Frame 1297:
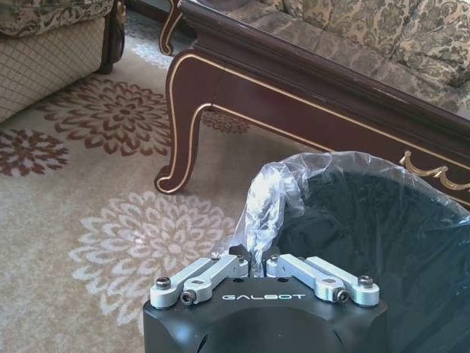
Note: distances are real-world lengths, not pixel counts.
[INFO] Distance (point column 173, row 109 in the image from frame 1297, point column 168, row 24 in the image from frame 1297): 49 in
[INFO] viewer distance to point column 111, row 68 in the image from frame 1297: 52 in
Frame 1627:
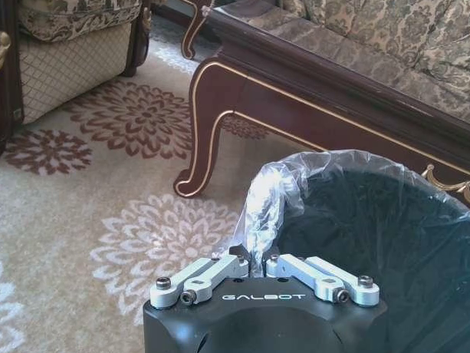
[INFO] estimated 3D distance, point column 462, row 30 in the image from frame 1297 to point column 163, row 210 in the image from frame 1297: 87 in
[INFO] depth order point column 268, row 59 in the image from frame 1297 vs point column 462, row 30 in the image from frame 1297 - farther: Point column 462, row 30 in the image from frame 1297
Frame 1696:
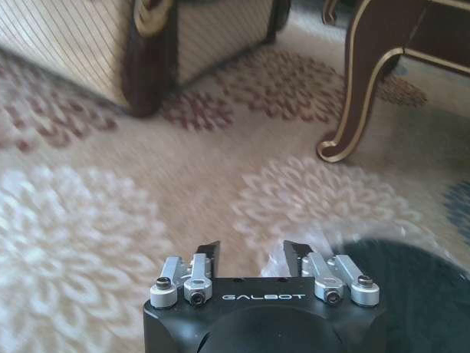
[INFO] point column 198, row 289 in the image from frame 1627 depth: 5 in
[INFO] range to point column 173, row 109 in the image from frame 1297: 29 in
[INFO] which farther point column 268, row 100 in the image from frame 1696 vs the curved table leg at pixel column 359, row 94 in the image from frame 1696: Point column 268, row 100 in the image from frame 1696
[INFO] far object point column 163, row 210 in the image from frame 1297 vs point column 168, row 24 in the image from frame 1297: Point column 168, row 24 in the image from frame 1297
